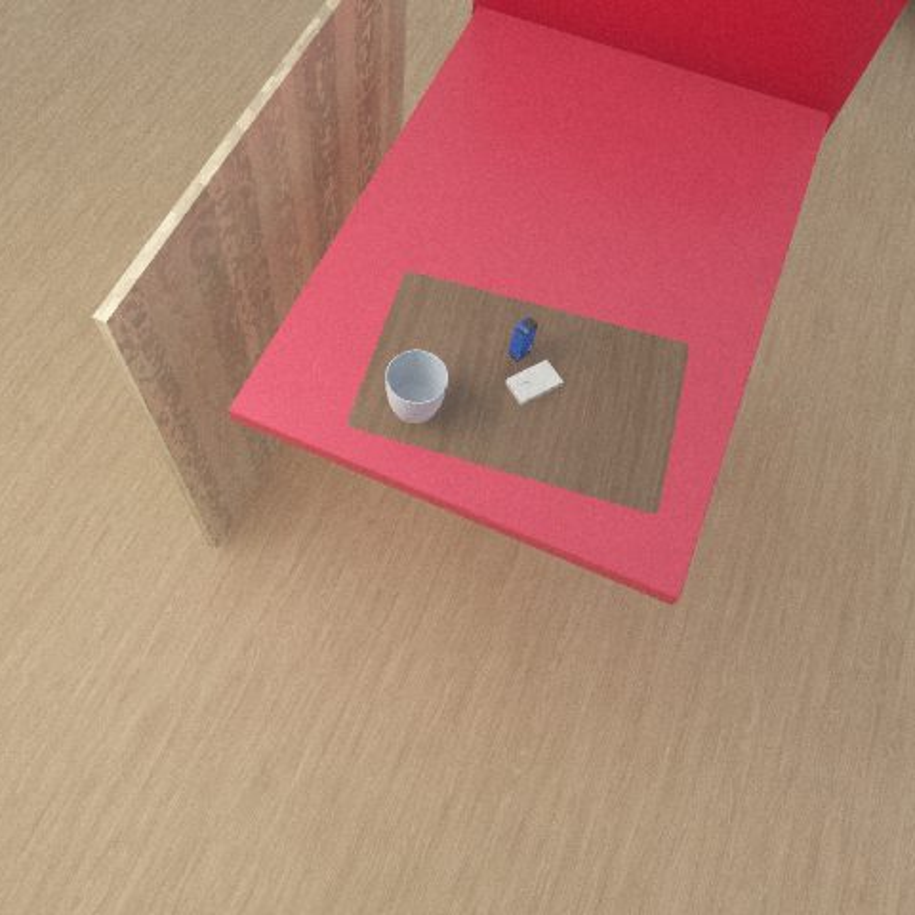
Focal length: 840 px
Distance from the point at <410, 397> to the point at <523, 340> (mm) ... 170 mm
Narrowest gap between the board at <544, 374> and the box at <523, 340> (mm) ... 19 mm
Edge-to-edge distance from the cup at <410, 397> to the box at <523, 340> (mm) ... 116 mm
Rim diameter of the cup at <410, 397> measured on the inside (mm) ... 78 mm
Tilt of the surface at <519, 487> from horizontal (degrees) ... 0°
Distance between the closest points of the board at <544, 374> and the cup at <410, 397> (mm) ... 95 mm
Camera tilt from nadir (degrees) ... 27°
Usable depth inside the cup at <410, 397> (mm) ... 69 mm
